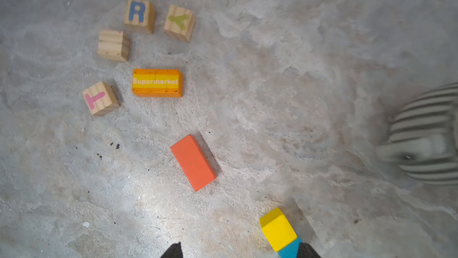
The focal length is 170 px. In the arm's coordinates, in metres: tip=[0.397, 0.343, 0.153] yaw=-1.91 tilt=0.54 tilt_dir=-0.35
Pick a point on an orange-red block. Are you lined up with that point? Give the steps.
Orange-red block: pixel (186, 150)
Spot straight below the gripper: (235, 205)
Error right in the picture: about -0.060 m
Error up in the picture: about 0.066 m
Picture right, in the arm's axes = (cos(yaw), sin(yaw)) = (cos(-1.91), sin(-1.91)) = (-0.333, -0.943)
Picture up, in the arm's axes = (-sin(yaw), cos(yaw)) = (0.943, -0.333)
Move = error right * picture right + error up * picture up = -0.060 * (-0.333, -0.943) + 0.066 * (0.943, -0.333) = (0.082, 0.035) m
New position = tip + move = (0.397, 0.343) + (0.082, 0.035) = (0.479, 0.378) m
Distance to move = sqrt(0.082^2 + 0.035^2) = 0.089 m
Lined up (within 0.02 m)? 0.089 >= 0.02, so no
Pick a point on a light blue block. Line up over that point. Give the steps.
Light blue block: pixel (289, 251)
Spot straight below the gripper: (235, 205)
Error right in the picture: about 0.060 m
Error up in the picture: about -0.043 m
Picture right, in the arm's axes = (cos(yaw), sin(yaw)) = (cos(-1.91), sin(-1.91)) = (-0.333, -0.943)
Picture up, in the arm's axes = (-sin(yaw), cos(yaw)) = (0.943, -0.333)
Move = error right * picture right + error up * picture up = 0.060 * (-0.333, -0.943) + (-0.043) * (0.943, -0.333) = (-0.061, -0.042) m
New position = tip + move = (0.397, 0.343) + (-0.061, -0.042) = (0.336, 0.301) m
Distance to move = sqrt((-0.061)^2 + (-0.042)^2) = 0.074 m
Already lined up (within 0.02 m)? 0.074 >= 0.02, so no
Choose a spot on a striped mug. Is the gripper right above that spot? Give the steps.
Striped mug: pixel (440, 144)
Spot straight below the gripper: (235, 205)
Error right in the picture: about 0.183 m
Error up in the picture: about 0.062 m
Picture right, in the arm's axes = (cos(yaw), sin(yaw)) = (cos(-1.91), sin(-1.91)) = (-0.333, -0.943)
Picture up, in the arm's axes = (-sin(yaw), cos(yaw)) = (0.943, -0.333)
Move = error right * picture right + error up * picture up = 0.183 * (-0.333, -0.943) + 0.062 * (0.943, -0.333) = (-0.002, -0.193) m
New position = tip + move = (0.397, 0.343) + (-0.002, -0.193) = (0.395, 0.150) m
Distance to move = sqrt((-0.002)^2 + (-0.193)^2) = 0.193 m
Lined up (within 0.02 m)? 0.193 >= 0.02, so no
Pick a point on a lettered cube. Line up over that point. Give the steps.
Lettered cube: pixel (100, 98)
Spot straight below the gripper: (235, 205)
Error right in the picture: about -0.166 m
Error up in the picture: about 0.127 m
Picture right, in the arm's axes = (cos(yaw), sin(yaw)) = (cos(-1.91), sin(-1.91)) = (-0.333, -0.943)
Picture up, in the arm's axes = (-sin(yaw), cos(yaw)) = (0.943, -0.333)
Move = error right * picture right + error up * picture up = -0.166 * (-0.333, -0.943) + 0.127 * (0.943, -0.333) = (0.175, 0.114) m
New position = tip + move = (0.397, 0.343) + (0.175, 0.114) = (0.572, 0.457) m
Distance to move = sqrt(0.175^2 + 0.114^2) = 0.209 m
Already lined up (within 0.02 m)? 0.209 >= 0.02, so no
